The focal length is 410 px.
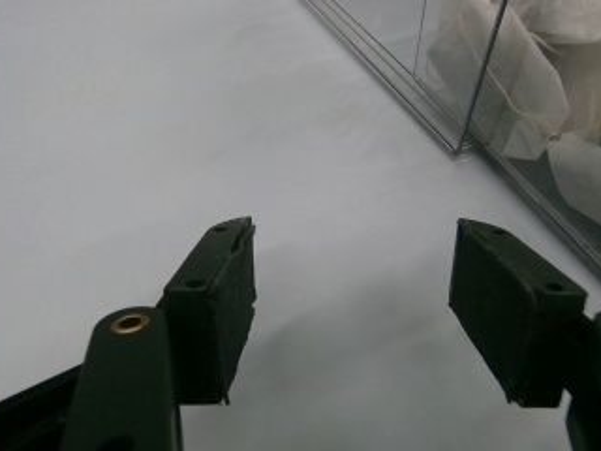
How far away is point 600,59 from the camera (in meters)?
0.103

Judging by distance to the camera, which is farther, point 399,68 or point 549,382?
point 399,68

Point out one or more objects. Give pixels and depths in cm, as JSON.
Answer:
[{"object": "box wall", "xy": [479, 85], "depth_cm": 12.3}]

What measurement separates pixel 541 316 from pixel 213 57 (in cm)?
19.5

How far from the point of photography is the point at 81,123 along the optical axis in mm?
184

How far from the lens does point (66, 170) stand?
167 millimetres

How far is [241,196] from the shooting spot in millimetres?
152

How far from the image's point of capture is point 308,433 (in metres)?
0.103

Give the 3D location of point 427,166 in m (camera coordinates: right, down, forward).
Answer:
(0.048, -0.023, 0.154)

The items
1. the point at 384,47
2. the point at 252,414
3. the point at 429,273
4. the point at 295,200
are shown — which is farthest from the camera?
the point at 384,47

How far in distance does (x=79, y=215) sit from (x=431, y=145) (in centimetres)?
13.6

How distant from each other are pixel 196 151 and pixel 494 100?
11.3cm

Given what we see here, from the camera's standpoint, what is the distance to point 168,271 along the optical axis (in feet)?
0.442

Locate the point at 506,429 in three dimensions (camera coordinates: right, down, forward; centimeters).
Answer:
(5.2, 5.1, 10.0)

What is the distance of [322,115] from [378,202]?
0.053m

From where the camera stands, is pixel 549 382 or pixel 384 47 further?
pixel 384 47

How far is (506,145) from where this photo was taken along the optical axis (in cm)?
13.4

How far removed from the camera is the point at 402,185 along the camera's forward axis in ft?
0.490
